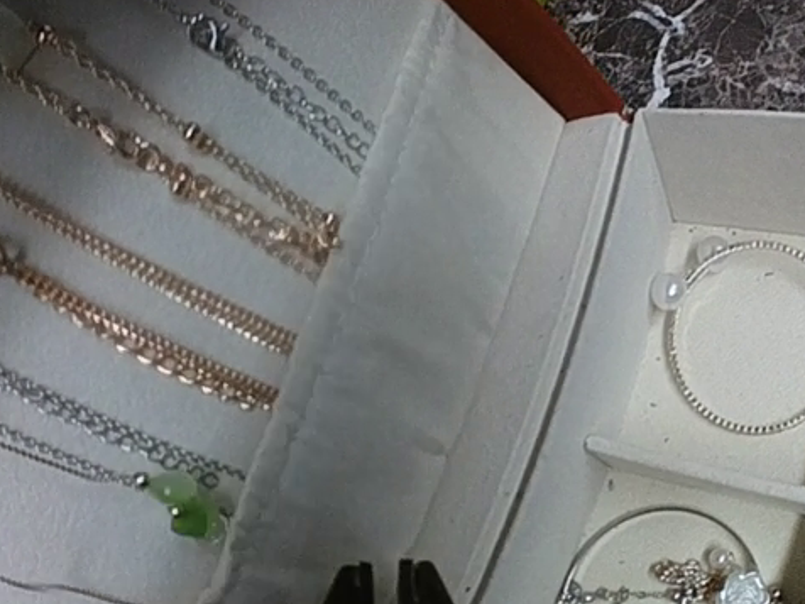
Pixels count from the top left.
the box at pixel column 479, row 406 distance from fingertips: 5.4cm.
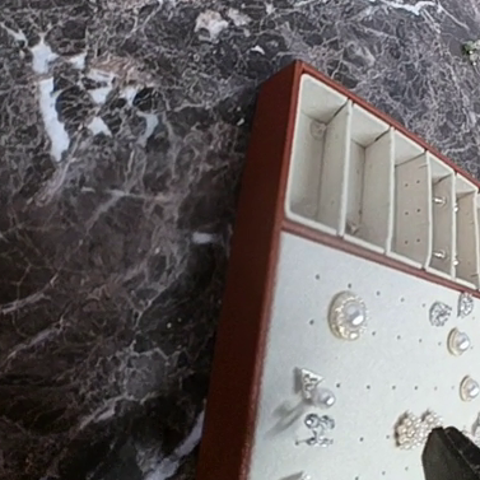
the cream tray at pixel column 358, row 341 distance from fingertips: 5.7cm.
